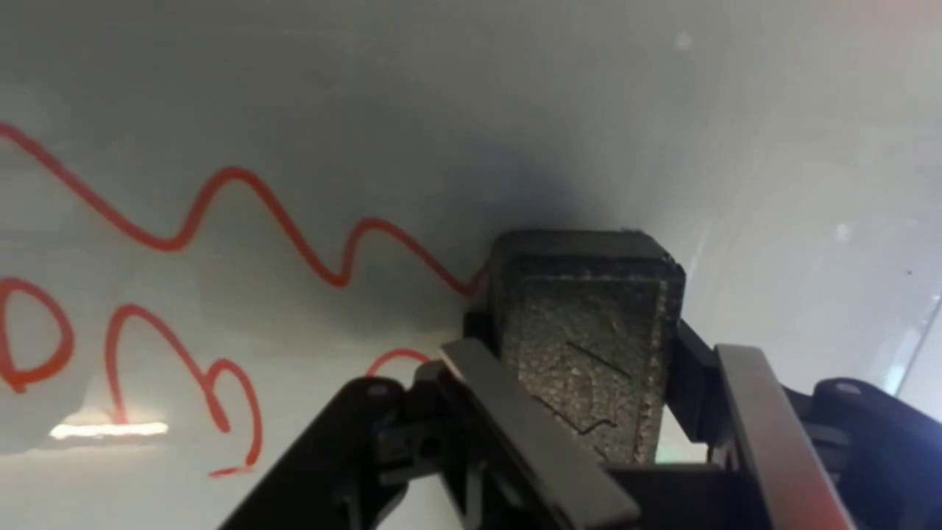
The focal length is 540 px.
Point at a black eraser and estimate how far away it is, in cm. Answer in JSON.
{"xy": [589, 309], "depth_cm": 13.5}
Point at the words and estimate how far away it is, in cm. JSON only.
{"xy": [338, 280], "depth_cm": 14.5}
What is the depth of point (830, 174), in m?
0.212
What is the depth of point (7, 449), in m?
0.127
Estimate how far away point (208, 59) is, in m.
0.118
